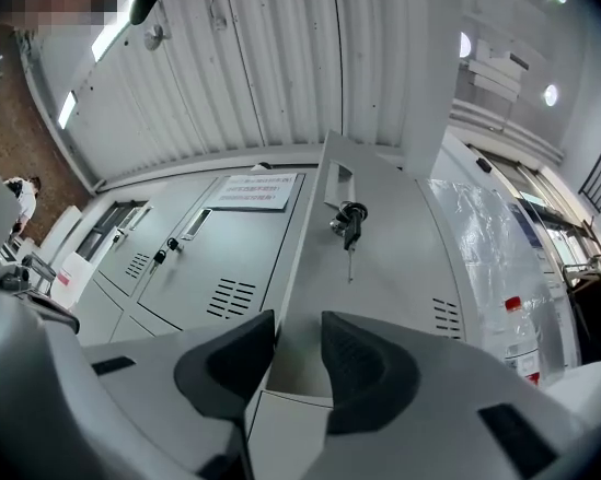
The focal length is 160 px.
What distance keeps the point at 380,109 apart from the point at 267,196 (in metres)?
1.319

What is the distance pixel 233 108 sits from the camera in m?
1.173

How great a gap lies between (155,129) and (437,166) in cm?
311.3

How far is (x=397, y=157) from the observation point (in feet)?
3.709

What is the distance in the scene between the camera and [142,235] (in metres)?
0.356

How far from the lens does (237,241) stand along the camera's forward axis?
0.306m

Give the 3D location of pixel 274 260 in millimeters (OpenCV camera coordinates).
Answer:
(-43, 35, 270)

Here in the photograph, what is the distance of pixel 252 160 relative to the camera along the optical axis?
1.387 meters

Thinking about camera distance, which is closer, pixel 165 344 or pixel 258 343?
pixel 165 344

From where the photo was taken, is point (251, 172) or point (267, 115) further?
point (267, 115)

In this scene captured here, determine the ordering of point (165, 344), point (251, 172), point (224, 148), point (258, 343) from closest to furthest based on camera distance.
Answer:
1. point (165, 344)
2. point (258, 343)
3. point (251, 172)
4. point (224, 148)

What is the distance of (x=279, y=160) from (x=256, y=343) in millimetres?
1486

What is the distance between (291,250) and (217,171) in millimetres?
1657

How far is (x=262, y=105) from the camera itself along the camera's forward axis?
3.739ft

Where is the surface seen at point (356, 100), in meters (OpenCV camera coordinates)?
(0.442, -1.068, 0.999)

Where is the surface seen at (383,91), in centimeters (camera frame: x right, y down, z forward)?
(63.8, -109.9, 89.8)

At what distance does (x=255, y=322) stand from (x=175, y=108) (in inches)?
85.51

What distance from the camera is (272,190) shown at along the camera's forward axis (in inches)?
15.49

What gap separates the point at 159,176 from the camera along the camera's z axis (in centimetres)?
172.6

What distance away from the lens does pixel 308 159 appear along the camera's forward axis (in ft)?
4.267

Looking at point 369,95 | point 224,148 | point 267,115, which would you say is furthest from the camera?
point 224,148

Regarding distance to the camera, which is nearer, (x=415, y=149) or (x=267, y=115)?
(x=415, y=149)

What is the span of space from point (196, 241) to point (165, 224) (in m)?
0.158
